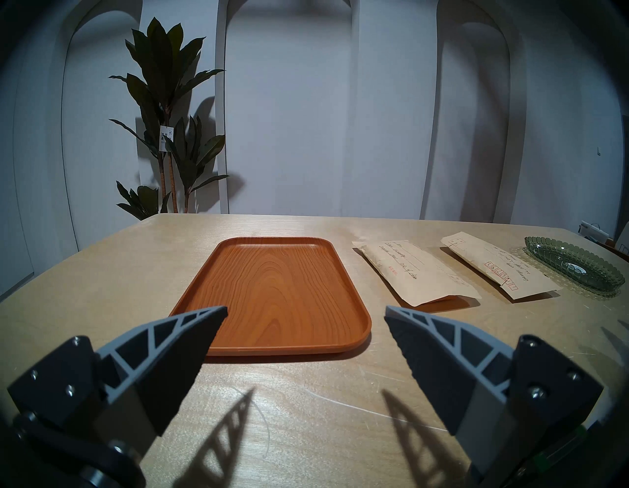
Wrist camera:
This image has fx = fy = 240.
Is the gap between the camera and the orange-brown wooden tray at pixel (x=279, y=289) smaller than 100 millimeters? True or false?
False.

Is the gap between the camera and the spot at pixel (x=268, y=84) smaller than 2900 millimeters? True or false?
True.

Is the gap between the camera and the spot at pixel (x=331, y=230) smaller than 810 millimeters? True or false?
True.

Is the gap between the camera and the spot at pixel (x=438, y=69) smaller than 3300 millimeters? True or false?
True.

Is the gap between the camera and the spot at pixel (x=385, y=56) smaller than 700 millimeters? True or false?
False.

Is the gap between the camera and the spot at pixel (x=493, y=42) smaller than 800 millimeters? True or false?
False.

